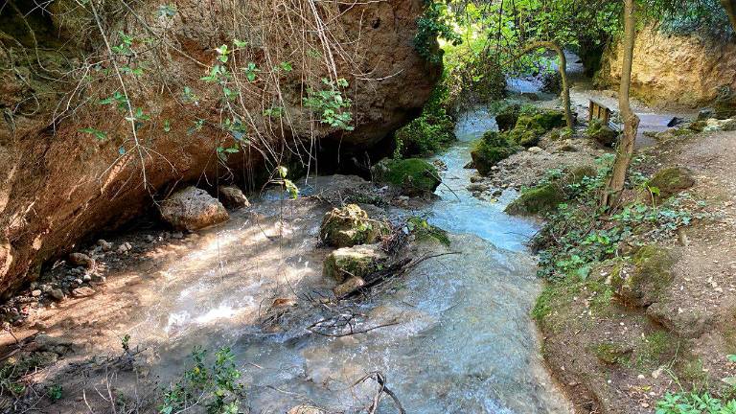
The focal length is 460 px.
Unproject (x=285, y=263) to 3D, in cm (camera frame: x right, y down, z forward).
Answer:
(-104, 70, 573)

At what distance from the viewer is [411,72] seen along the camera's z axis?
871 cm

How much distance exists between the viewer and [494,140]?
11133mm

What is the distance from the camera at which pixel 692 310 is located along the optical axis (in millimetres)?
3615

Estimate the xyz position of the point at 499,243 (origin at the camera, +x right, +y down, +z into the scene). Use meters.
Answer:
(1.85, 0.52, 6.40)

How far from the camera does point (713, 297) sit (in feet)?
11.9

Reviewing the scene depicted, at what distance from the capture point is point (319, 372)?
3844 mm

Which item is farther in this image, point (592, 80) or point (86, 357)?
point (592, 80)

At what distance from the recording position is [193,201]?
657cm

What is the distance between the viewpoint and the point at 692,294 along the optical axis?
373 centimetres

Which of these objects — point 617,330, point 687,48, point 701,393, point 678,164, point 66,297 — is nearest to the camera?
point 701,393

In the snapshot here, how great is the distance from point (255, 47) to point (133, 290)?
130 inches

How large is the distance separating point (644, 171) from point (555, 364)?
3740 millimetres

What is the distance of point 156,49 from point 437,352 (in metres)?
3.53

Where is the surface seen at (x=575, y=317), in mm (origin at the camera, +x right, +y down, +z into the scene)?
(1896, 1012, 4168)

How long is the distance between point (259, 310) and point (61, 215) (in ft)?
7.53

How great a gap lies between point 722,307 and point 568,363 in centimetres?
122

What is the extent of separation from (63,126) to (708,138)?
8.07 metres

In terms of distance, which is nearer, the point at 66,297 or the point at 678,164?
the point at 66,297

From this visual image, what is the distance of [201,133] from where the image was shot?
20.8 ft

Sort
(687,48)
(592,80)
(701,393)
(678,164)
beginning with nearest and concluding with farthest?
1. (701,393)
2. (678,164)
3. (687,48)
4. (592,80)

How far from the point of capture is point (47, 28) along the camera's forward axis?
3.97 m

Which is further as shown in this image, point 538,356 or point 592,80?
point 592,80
